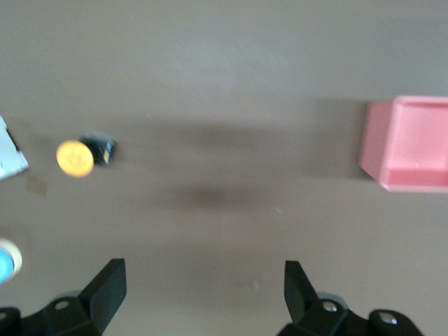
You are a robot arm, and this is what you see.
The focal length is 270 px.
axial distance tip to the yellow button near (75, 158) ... 14.6 centimetres
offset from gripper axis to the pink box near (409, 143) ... right by 27.7 centimetres; up by 7.1 centimetres
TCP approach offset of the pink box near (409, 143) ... 22.8 centimetres
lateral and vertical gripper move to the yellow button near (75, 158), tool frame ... left by 15.6 centimetres; up by 5.5 centimetres
